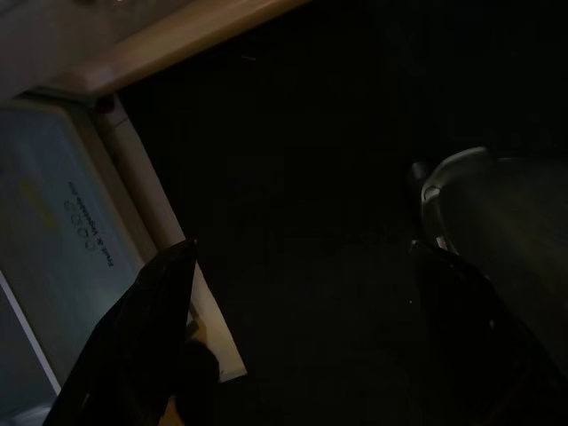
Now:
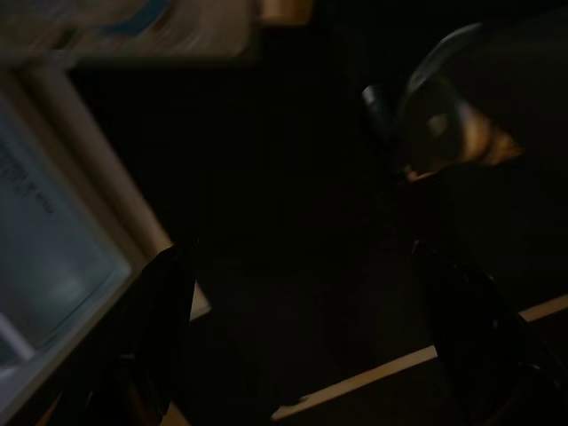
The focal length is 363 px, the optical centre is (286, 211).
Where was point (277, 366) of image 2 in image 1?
out of view
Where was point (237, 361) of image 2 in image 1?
out of view
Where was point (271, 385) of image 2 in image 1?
out of view
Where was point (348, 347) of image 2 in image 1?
out of view
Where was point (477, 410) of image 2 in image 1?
on the gripper
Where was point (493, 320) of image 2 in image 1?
on the gripper
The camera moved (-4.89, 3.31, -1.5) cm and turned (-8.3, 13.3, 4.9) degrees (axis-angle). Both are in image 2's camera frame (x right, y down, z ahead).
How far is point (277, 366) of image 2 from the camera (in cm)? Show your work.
Same point in image 1: out of view, so can't triangulate
Depth by eye ≈ 82.1 cm
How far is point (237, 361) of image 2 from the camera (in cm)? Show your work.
Same point in image 1: out of view, so can't triangulate
Depth by eye ≈ 81.7 cm
